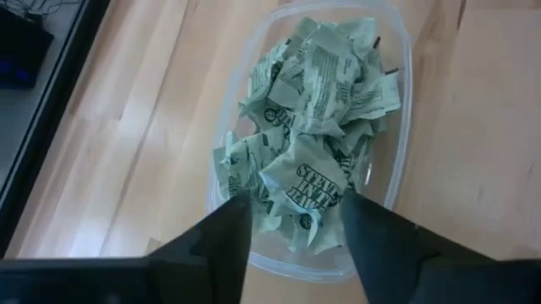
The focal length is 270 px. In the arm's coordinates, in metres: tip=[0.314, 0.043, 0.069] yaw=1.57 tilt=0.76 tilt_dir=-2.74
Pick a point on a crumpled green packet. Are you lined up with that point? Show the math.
Crumpled green packet: at (308, 182)
Spot straight below the gripper: (307, 207)
Error right in the picture: about 0.002 m
Error up in the picture: about 0.011 m
Picture right, in the arm's axes = (cos(yaw), sin(yaw)) = (cos(1.57), sin(1.57)) = (0.001, 1.000)
Picture up, in the arm's axes = (-sin(yaw), cos(yaw)) = (-1.000, 0.001)
Move = error right * picture right + error up * picture up = 0.002 * (0.001, 1.000) + 0.011 * (-1.000, 0.001) = (-0.011, 0.002) m
New position = tip + move = (0.314, 0.043) + (-0.011, 0.002) = (0.303, 0.045) m
Distance to move = sqrt((-0.011)^2 + 0.002^2) = 0.011 m
Lined up (within 0.02 m)? 0.011 < 0.02, so yes
